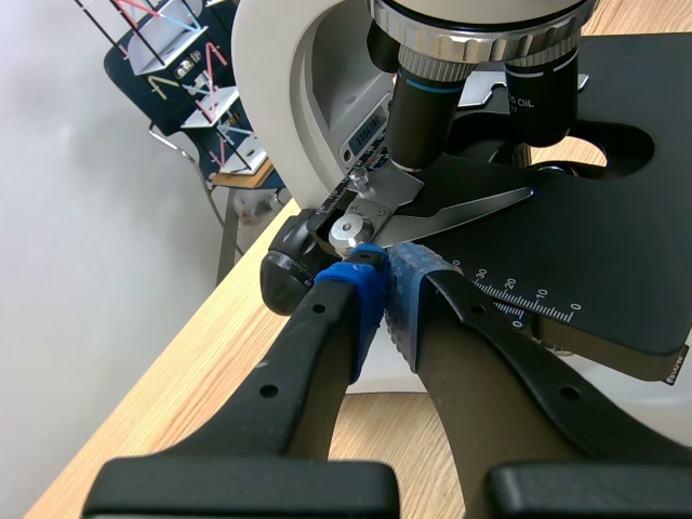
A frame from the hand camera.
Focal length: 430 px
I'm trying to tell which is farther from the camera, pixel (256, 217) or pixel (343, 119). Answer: pixel (256, 217)
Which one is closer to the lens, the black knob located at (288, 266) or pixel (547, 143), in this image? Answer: pixel (547, 143)
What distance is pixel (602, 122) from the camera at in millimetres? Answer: 152 mm
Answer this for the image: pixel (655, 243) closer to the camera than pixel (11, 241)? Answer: yes
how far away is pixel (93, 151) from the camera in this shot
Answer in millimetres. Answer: 1127 mm
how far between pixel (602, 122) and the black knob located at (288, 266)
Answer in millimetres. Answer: 159 mm
